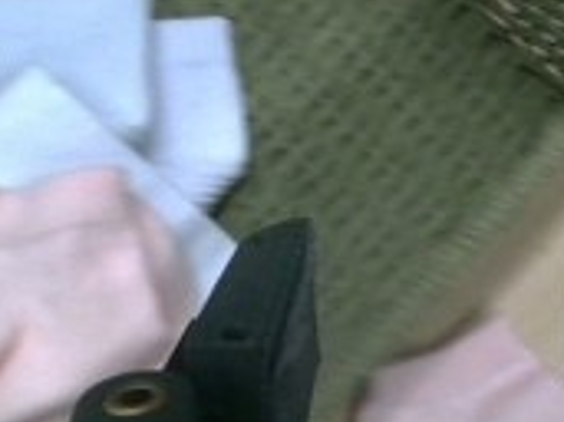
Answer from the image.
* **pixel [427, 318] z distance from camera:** 278 millimetres.
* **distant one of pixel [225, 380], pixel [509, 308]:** Pixel [509, 308].
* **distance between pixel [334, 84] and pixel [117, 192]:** 112 millimetres.
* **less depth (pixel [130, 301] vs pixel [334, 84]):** Pixel [130, 301].
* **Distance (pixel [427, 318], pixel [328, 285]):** 42 millimetres.
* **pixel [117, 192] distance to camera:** 227 millimetres.
